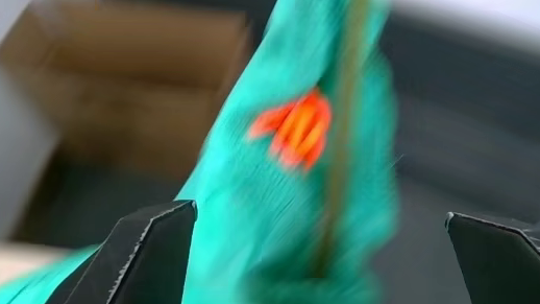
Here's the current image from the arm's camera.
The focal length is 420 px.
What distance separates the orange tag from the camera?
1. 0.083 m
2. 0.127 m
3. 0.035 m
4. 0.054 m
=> 2
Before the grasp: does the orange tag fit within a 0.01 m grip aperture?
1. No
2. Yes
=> 1
